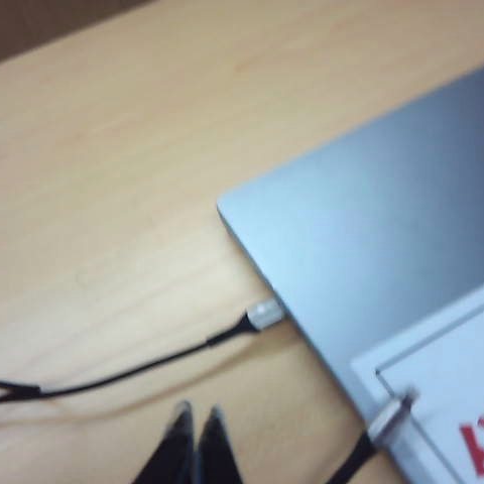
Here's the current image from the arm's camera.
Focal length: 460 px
What lateral offset separates the plug @ <263, 315> from the gripper's fingertips? Tell me briefly. 0.019 m right.
Estimate how much forward motion is left before the fingertips draw even with the plug @ <263, 315>. Tell me briefly. 0.118 m along the approach axis.
